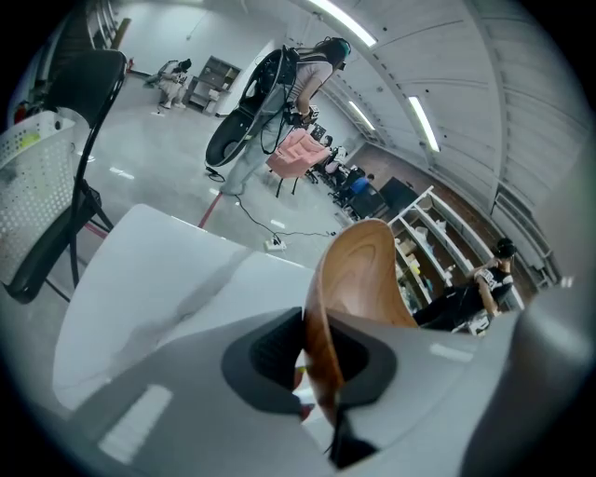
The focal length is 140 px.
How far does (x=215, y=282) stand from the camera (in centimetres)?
30.2

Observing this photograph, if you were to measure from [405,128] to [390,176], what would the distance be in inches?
60.51

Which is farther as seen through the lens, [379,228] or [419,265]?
[419,265]

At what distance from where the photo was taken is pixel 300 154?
1832mm

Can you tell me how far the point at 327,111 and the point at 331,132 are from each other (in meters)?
0.810

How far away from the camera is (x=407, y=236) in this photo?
2.885m

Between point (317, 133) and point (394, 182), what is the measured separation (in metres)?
2.380

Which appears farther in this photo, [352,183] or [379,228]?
[352,183]

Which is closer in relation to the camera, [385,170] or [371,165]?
[385,170]

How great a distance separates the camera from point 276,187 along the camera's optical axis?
75.41 inches

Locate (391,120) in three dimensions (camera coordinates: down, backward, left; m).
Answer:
(-3.327, -2.869, -2.509)

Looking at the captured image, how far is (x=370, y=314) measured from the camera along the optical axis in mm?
159

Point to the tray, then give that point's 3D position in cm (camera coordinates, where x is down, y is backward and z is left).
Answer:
(359,270), at (4.1, -16.6, -7.1)

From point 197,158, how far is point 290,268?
5.273 feet

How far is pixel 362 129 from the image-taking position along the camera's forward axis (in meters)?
4.395

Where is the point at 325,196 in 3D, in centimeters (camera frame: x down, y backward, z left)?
(-107.9, -349.4, -58.3)

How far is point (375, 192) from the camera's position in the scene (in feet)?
7.756

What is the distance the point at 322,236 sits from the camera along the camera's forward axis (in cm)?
188.4
